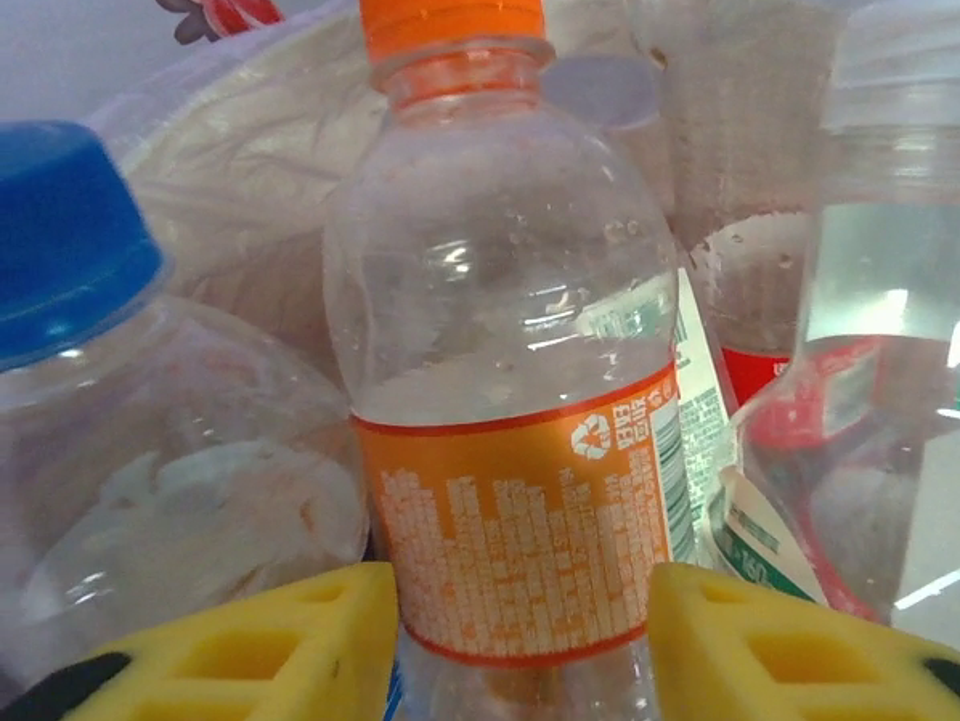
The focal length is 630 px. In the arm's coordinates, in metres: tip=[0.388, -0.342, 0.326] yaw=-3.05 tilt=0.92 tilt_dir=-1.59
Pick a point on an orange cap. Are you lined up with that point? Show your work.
Orange cap: pixel (411, 12)
Where the gripper would land if lowered straight down: (519, 556)
Gap right in the picture ≈ -0.022 m
Gap up in the picture ≈ 0.080 m
Picture right, in the arm's axes = (cos(yaw), sin(yaw)) = (cos(-3.05), sin(-3.05)) = (-0.996, -0.091)
Picture up, in the arm's axes = (-sin(yaw), cos(yaw)) = (0.091, -0.996)
Move = gap right · picture right + gap up · picture up = -0.022 · (-0.996, -0.091) + 0.080 · (0.091, -0.996) = (0.029, -0.078) m
Target = tip + move = (0.388, -0.342) + (0.029, -0.078) = (0.417, -0.420) m
Length of the move = √(0.029² + (-0.078)²) = 0.083 m
Lined up (within 0.02 m)? 0.083 ≥ 0.02, so no
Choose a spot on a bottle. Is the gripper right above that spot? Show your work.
Bottle: pixel (501, 281)
Where the gripper would land if lowered straight down: (519, 556)
Gap right in the picture ≈ -0.004 m
Gap up in the picture ≈ 0.041 m
Picture right, in the arm's axes = (cos(yaw), sin(yaw)) = (cos(-3.05), sin(-3.05)) = (-0.996, -0.091)
Picture up, in the arm's axes = (-sin(yaw), cos(yaw)) = (0.091, -0.996)
Move = gap right · picture right + gap up · picture up = -0.004 · (-0.996, -0.091) + 0.041 · (0.091, -0.996) = (0.008, -0.040) m
Target = tip + move = (0.388, -0.342) + (0.008, -0.040) = (0.396, -0.382) m
Length of the move = √(0.008² + (-0.040)²) = 0.041 m
Lined up (within 0.02 m)? 0.041 ≥ 0.02, so no
